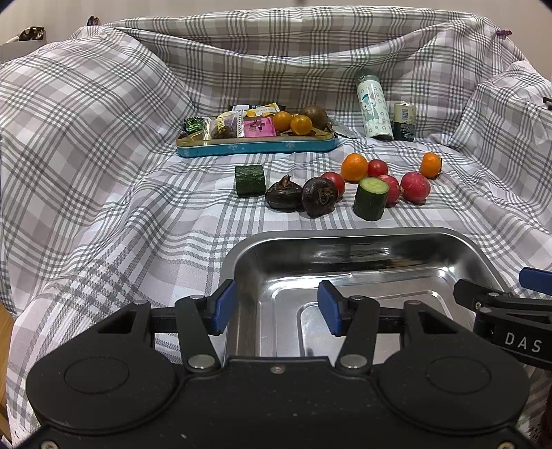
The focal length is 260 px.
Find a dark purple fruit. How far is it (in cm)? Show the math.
Position in the image: (319, 197)
Opposite edges: (319, 177), (319, 215)
Size in the image = 215 − 177 = 38 px
True size ≈ 4.3 cm
Depth = focal length × true size ÷ size in the image = 260 × 4.3 ÷ 38 = 29.4 cm
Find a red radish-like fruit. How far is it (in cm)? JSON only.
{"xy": [416, 187], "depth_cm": 29.3}
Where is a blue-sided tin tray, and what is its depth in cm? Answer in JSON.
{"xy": [319, 141], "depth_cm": 43.2}
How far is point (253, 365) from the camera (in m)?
0.06
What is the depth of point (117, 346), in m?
0.06
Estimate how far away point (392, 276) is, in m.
0.23
